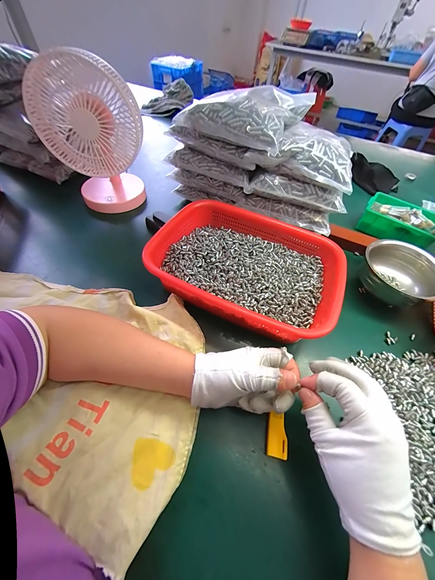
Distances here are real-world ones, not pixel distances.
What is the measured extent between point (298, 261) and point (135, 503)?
378 mm

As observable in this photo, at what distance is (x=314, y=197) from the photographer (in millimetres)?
382

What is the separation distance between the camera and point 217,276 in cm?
34.1

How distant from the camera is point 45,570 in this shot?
0.16 metres

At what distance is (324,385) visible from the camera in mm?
206

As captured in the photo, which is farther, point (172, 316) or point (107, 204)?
point (107, 204)

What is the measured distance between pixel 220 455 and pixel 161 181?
1.924 ft

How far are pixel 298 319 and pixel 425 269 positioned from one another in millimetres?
232

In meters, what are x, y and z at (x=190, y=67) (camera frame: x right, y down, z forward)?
(-0.236, -1.966, 1.912)

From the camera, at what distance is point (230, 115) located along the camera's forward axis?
34.2 cm

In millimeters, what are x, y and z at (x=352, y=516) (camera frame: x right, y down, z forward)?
(105, 176, 168)

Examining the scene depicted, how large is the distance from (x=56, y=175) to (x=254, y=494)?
69.2 cm

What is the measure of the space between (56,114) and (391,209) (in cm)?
67.3

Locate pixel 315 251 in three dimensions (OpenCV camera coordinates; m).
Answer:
(0.174, -0.069, 0.382)

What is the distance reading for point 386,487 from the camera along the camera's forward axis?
161 millimetres

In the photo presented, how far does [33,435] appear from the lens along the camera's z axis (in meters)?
0.23

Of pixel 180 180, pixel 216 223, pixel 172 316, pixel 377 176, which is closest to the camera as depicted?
pixel 172 316

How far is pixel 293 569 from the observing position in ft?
0.62

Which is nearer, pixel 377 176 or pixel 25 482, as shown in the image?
pixel 25 482

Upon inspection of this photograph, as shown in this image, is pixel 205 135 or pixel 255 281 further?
pixel 205 135

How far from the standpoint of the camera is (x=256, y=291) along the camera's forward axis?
0.32 metres

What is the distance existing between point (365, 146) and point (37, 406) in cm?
117.1

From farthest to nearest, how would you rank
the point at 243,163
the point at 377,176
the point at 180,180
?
the point at 377,176
the point at 180,180
the point at 243,163
